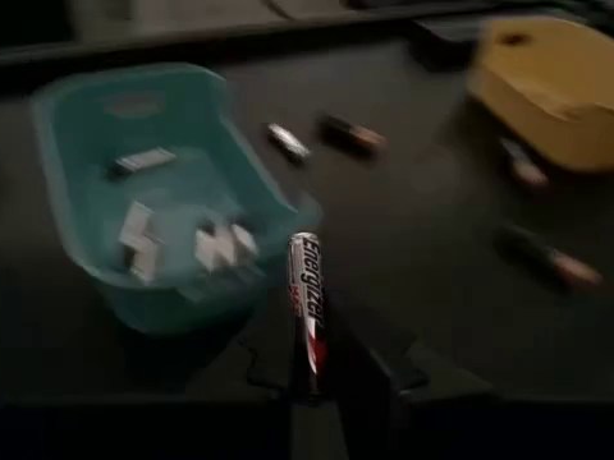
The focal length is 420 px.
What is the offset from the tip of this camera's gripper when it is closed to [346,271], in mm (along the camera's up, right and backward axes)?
(-4, 22, -131)

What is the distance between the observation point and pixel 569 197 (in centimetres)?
32.0

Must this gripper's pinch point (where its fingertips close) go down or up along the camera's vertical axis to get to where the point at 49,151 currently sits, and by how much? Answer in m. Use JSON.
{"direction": "up", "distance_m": 0.057}

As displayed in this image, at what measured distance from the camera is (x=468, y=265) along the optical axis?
259 mm

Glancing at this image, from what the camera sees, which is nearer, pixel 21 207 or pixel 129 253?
pixel 129 253

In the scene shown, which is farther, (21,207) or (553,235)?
(553,235)

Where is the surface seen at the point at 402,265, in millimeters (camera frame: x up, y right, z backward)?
(-21, 56, -251)

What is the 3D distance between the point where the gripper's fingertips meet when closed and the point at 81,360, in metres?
0.133

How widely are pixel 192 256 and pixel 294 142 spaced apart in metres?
0.124

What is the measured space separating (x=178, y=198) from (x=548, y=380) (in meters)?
0.224

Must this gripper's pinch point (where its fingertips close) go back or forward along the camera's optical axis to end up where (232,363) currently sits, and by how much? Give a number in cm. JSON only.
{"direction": "back", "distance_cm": 4.5}

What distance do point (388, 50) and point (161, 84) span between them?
11.42 inches

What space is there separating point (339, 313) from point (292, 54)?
38.6 centimetres

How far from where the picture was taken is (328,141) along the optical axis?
32.6 cm

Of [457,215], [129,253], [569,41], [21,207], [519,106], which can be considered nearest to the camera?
[129,253]

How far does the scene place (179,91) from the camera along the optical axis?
0.255 m

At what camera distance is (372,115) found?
1.181 ft

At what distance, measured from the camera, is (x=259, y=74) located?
38.3 cm

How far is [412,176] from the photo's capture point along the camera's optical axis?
31.0 cm

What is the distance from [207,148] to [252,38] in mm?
196

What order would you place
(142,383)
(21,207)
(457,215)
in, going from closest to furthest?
(142,383) < (21,207) < (457,215)

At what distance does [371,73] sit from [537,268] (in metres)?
0.244

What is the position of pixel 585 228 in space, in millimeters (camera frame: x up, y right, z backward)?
(1, 189, -299)

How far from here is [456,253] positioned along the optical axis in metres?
0.264

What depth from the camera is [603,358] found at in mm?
229

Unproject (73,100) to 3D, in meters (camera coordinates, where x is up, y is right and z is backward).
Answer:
(0.074, -0.132, -0.223)

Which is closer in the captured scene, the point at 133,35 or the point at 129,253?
the point at 129,253
